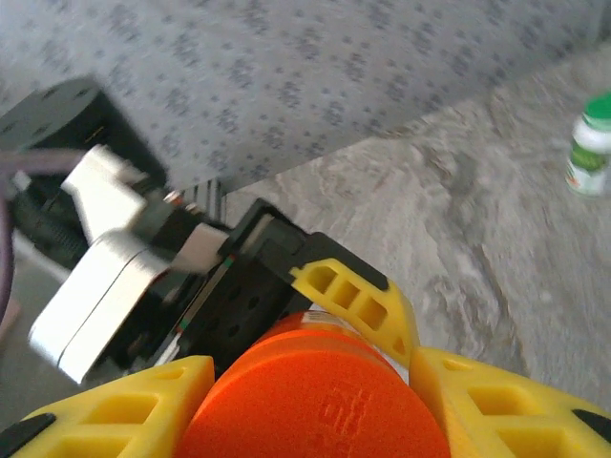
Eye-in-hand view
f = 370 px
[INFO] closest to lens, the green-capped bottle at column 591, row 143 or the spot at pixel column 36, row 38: the green-capped bottle at column 591, row 143
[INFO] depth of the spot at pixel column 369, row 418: 60 mm
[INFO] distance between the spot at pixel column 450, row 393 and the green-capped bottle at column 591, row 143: 419 mm
